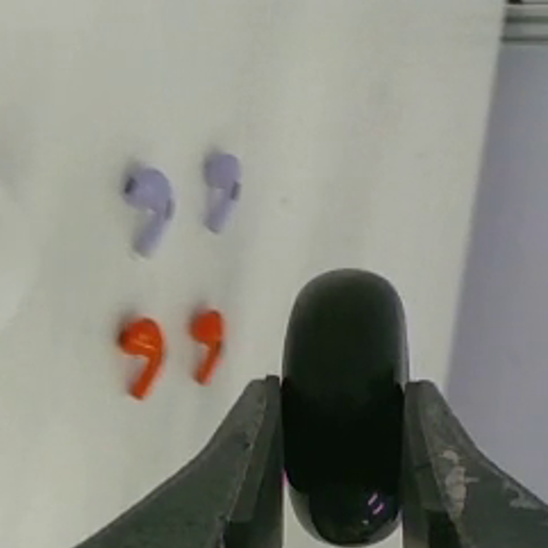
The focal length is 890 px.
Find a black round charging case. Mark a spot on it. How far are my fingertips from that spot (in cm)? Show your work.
Where the fingertips would meet: at (343, 399), depth ≈ 14.9 cm
Black round charging case: at (344, 389), depth ≈ 14.2 cm
Forward = object depth − fingertip depth = 14.2 − 14.9 = -0.7 cm
Right of the fingertips ≈ 0.0 cm
Down from the fingertips ≈ -0.2 cm
Total distance = √(forward² + right² + down²) = √((-0.7)² + 0.0² + (-0.2)²) = 0.7 cm
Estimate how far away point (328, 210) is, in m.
0.497
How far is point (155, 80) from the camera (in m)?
0.325
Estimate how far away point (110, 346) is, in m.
0.319
